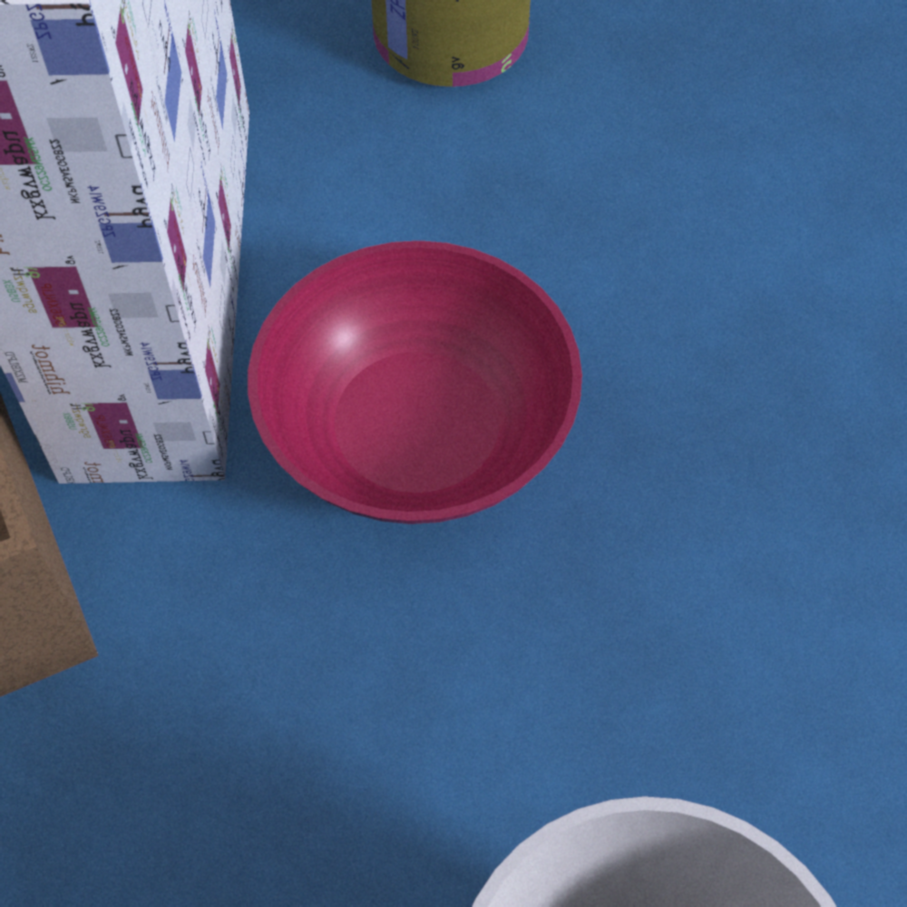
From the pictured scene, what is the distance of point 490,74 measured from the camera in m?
0.546

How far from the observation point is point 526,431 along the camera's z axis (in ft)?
1.514

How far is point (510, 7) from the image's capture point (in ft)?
1.718

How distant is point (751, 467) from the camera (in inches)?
18.41

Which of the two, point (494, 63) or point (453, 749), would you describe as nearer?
point (453, 749)

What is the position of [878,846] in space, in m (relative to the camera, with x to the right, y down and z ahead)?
(0.122, 0.112, 0.405)

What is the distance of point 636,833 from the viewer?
32.8 centimetres

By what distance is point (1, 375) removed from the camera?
486 millimetres

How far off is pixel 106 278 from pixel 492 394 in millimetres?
151

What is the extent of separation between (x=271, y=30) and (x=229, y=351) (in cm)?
16.3

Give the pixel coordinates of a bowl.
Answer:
(414,381)

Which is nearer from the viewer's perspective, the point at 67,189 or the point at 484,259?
the point at 67,189

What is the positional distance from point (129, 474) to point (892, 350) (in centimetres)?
26.3

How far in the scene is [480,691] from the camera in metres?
0.428

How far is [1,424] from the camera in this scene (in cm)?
42.2

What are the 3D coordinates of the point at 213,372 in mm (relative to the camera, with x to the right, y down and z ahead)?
(-75, -25, 445)

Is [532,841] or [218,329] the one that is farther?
[218,329]

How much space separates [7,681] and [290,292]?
5.91 inches
